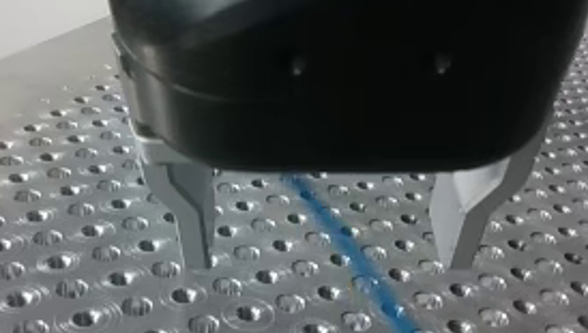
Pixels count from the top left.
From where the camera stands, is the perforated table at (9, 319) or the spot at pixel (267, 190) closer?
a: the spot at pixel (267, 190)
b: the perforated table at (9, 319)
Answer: b
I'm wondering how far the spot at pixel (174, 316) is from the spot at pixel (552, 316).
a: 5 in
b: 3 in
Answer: a
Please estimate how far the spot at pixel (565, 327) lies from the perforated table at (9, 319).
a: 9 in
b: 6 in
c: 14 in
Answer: b
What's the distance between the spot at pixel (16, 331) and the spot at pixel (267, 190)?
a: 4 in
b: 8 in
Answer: a
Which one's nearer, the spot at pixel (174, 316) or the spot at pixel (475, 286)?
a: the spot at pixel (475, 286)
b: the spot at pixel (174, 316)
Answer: b
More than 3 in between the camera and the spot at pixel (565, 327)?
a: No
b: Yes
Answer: b
